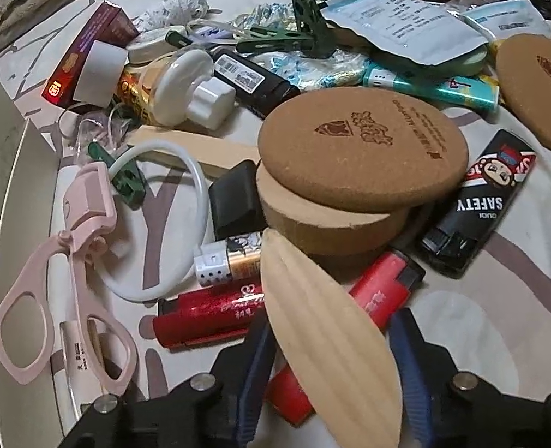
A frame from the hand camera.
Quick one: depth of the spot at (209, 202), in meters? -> That's 0.152 meters.
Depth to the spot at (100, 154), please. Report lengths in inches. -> The depth is 7.2 inches.
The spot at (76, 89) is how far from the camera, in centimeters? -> Maybe 18.9 centimeters.
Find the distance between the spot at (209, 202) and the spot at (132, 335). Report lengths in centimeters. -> Roughly 7.6 centimeters.
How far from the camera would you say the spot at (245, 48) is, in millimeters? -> I'd estimate 206 millimeters.
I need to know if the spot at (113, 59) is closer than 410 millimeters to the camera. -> yes
